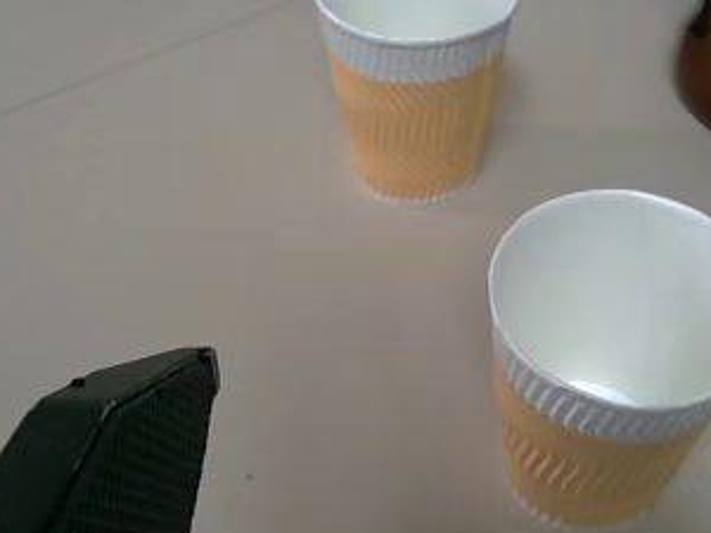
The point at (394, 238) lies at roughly 37.1 centimeters from the camera.
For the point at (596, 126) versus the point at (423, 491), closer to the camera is the point at (423, 491).
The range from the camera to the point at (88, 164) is 40.5 centimeters.
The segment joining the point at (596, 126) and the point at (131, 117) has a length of 20.4 centimeters.
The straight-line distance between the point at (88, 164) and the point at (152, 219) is 4.5 centimeters.
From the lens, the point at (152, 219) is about 38.2 centimeters away.
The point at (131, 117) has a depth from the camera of 42.3 centimeters.
